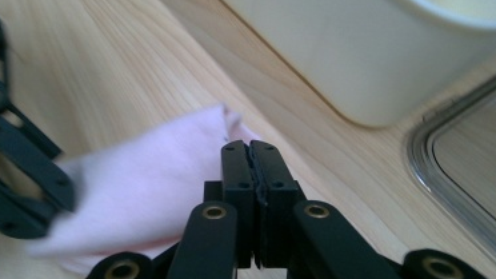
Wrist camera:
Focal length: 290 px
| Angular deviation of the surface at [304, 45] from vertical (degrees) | 3° |
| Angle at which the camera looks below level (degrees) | 55° |
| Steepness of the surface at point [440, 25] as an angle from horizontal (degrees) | 77° |
